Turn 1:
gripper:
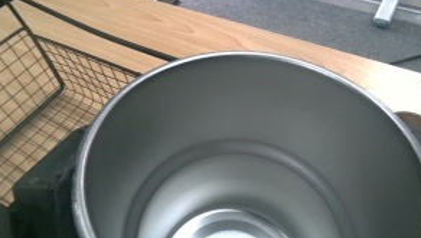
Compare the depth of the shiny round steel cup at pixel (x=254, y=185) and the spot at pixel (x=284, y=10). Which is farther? the spot at pixel (x=284, y=10)
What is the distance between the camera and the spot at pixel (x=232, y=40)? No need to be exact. 38cm
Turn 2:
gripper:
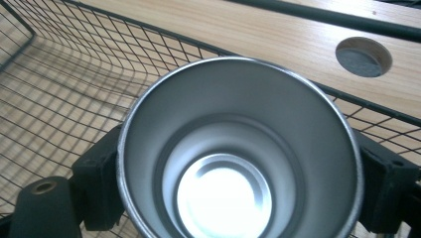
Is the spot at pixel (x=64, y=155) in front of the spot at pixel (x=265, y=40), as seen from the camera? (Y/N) Y
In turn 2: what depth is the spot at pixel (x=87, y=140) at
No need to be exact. 18cm
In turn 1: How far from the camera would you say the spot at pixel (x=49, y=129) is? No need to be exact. 31cm
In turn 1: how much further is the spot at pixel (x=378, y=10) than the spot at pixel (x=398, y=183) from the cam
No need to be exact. 135cm
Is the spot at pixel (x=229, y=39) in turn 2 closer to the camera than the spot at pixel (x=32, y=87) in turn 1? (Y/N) Y
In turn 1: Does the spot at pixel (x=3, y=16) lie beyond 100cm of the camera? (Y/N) N
